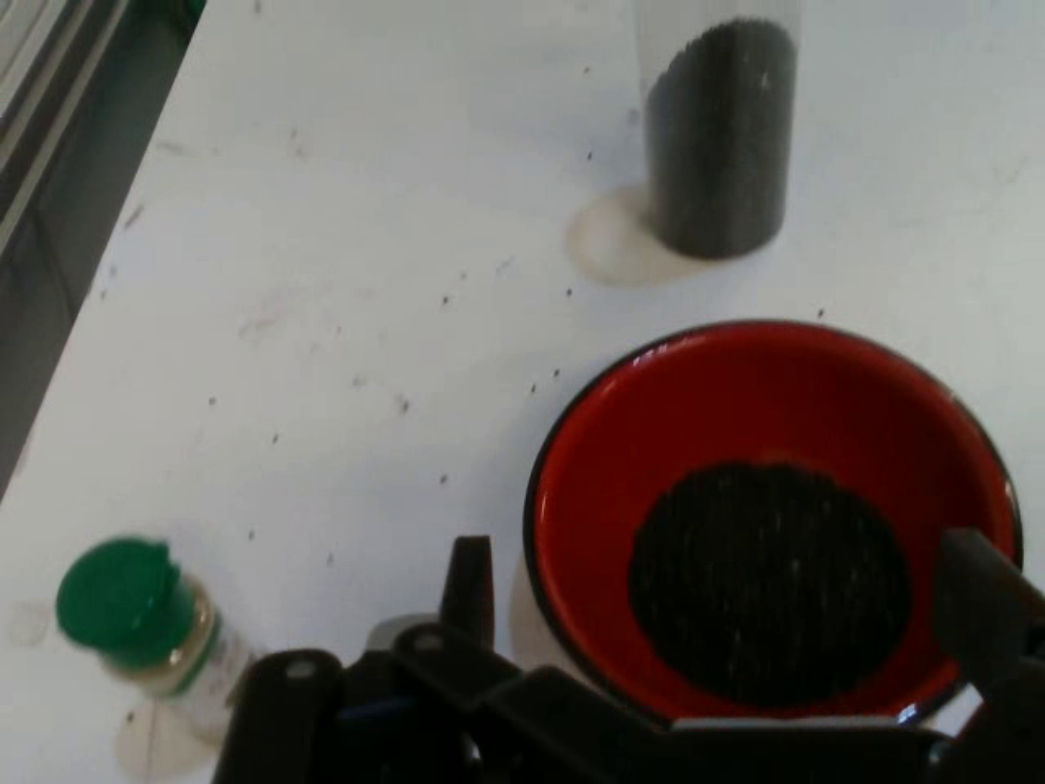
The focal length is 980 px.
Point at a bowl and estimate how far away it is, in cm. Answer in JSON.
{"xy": [769, 515], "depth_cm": 37.2}
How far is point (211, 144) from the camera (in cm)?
58.1
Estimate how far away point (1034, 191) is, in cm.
45.5
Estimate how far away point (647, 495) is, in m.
0.386
